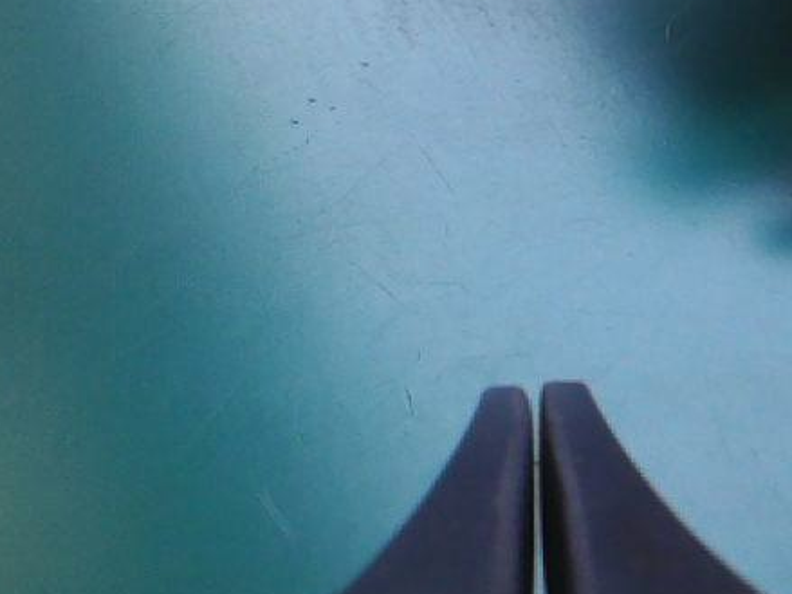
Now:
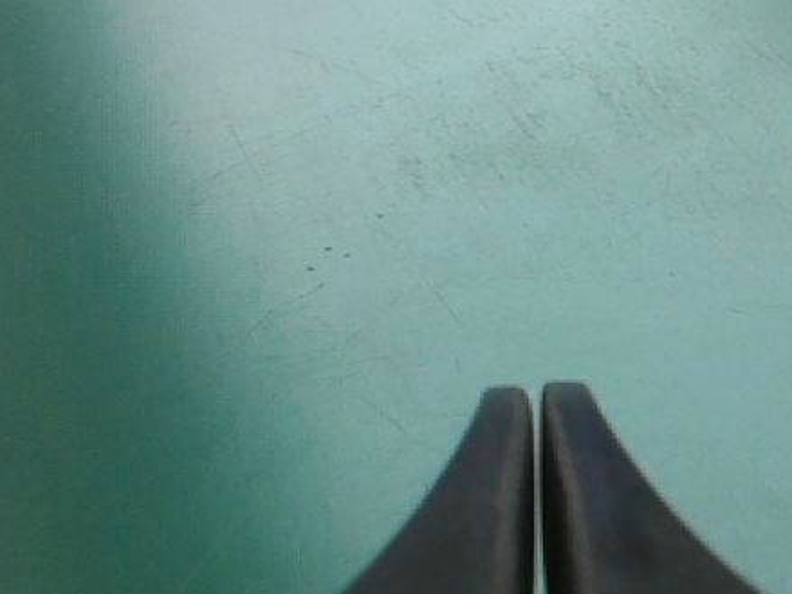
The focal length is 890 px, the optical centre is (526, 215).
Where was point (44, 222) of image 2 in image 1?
[12, 60]
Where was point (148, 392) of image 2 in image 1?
[139, 251]
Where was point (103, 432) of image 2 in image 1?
[97, 291]
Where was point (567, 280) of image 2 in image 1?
[558, 143]
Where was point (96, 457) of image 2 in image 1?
[92, 317]
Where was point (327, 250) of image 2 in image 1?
[311, 101]
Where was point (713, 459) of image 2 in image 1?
[695, 334]
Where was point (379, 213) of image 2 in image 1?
[365, 62]
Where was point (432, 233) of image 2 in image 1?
[420, 86]
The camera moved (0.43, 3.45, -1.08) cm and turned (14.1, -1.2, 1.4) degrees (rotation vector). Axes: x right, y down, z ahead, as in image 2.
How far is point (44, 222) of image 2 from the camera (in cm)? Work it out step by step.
Same point in image 1: (12, 60)
Lens distortion: small
Without the rotation = (12, 60) rotated by (-14.1, 1.2, -1.4) degrees = (41, 293)
Shift in y = 293 − 222 = 71 px
Pixels from centre = 293 − 215 = 78 px
Depth = (focal length × move down − pixels from centre × move ahead) / shift = (890 × 3.45 − 78 × (-1.08)) / 71 = (3070.5 − (-84.24)) / 71 = 3154.74 / 71 = 44.4 cm
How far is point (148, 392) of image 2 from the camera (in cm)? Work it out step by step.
Same point in image 1: (139, 251)
Lens distortion: small
Without the rotation = (139, 251) rotated by (-14.1, 1.2, -1.4) degrees = (149, 486)
Shift in y = 486 − 392 = 94 px
Pixels from centre = 486 − 215 = 271 px
Depth = (focal length × move down − pixels from centre × move ahead) / shift = (890 × 3.45 − 271 × (-1.08)) / 94 = (3070.5 − (-292.68)) / 94 = 3363.18 / 94 = 35.8 cm
